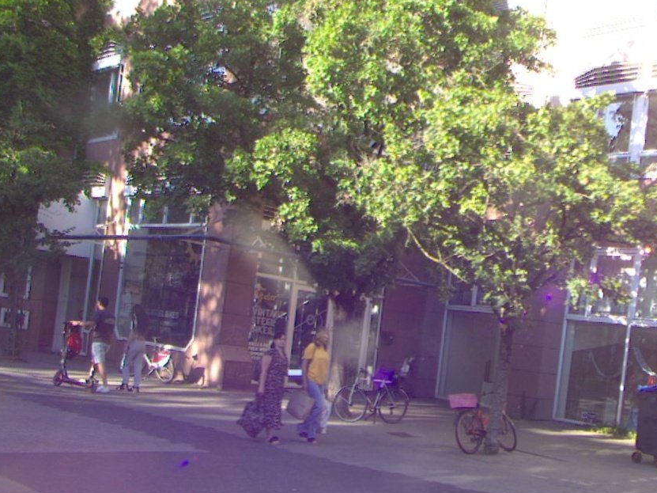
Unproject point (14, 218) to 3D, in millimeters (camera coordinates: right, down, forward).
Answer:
(-7135, -519, 19545)

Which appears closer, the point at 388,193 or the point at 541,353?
the point at 388,193

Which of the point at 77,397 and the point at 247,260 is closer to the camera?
the point at 77,397

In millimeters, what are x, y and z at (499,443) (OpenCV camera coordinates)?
(2859, 3161, 12600)

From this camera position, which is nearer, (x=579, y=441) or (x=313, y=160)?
(x=313, y=160)

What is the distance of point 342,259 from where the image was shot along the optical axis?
1503cm

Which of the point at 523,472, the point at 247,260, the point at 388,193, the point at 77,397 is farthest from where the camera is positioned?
the point at 247,260

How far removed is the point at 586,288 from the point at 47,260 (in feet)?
42.6

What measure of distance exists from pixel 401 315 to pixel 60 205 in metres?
9.59

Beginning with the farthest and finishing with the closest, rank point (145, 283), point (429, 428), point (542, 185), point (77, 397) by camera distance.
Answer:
1. point (145, 283)
2. point (429, 428)
3. point (77, 397)
4. point (542, 185)

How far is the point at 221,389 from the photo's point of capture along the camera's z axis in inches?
685

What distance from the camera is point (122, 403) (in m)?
14.1

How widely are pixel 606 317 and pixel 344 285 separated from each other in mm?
7641

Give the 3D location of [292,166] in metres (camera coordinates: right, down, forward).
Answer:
(-0.50, -1.14, 12.31)

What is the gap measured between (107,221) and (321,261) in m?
11.5

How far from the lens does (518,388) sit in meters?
19.3

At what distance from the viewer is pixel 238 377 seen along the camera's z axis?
695 inches

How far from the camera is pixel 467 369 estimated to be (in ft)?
76.3

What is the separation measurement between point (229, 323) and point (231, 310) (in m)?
0.28

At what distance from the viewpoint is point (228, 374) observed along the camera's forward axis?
17478 mm

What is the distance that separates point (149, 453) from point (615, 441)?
1108 centimetres

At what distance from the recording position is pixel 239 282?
59.3ft

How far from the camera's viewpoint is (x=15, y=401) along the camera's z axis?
12.5 meters
